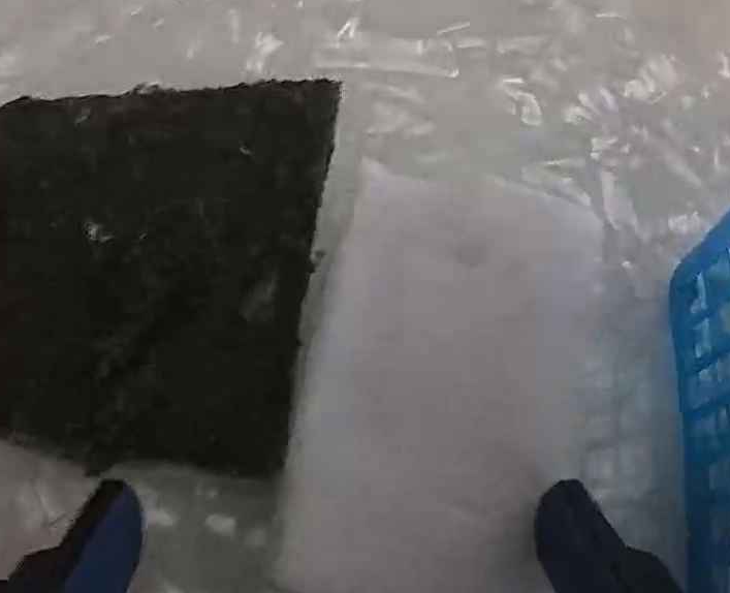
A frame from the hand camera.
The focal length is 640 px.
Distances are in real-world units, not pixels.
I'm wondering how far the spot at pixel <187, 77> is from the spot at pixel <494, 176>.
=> 7.8 cm.
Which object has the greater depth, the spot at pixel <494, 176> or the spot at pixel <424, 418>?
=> The spot at pixel <494, 176>.
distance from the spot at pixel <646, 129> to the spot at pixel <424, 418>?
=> 11.4 cm.
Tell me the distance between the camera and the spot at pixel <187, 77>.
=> 14.3 cm.
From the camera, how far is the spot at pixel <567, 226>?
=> 13.4 cm.
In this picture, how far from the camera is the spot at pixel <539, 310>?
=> 12.5 cm.
